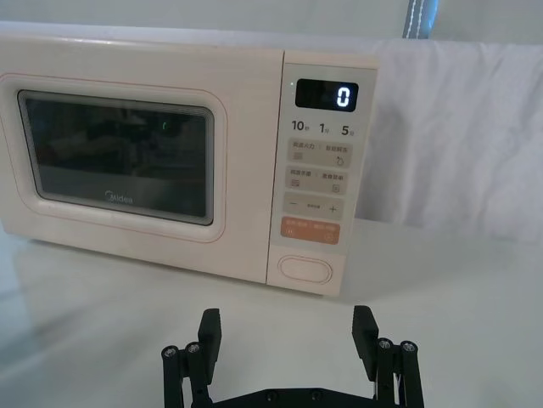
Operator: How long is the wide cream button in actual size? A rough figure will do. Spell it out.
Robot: Six centimetres.
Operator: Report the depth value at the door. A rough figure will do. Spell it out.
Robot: Thirty-two centimetres.
